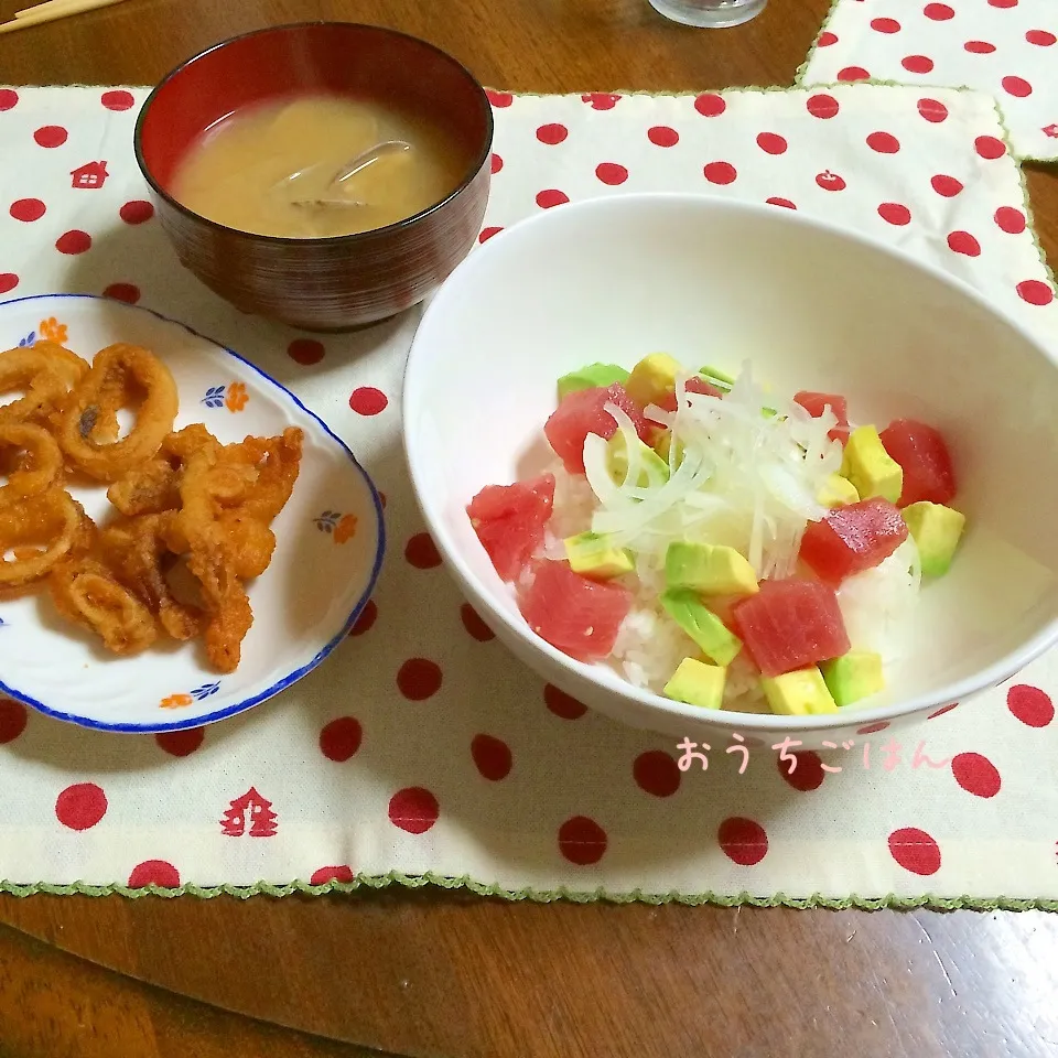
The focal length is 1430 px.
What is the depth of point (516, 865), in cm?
35.1
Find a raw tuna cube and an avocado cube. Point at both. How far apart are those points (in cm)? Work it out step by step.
Raw tuna cube: pixel (791, 626), depth ≈ 35.0 cm
Avocado cube: pixel (709, 569), depth ≈ 35.6 cm
Gap in the image plane ≈ 2.4 cm
Depth gap = 35.6 − 35.0 = 0.6 cm
Total distance = √(gap in the image plane² + depth gap²) = √(2.4² + 0.6²) = 2.5 cm
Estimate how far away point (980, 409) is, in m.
0.389
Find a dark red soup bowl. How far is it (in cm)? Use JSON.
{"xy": [334, 260], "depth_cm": 39.9}
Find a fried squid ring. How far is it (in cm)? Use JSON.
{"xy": [103, 405], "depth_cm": 41.7}
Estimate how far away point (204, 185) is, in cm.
44.5
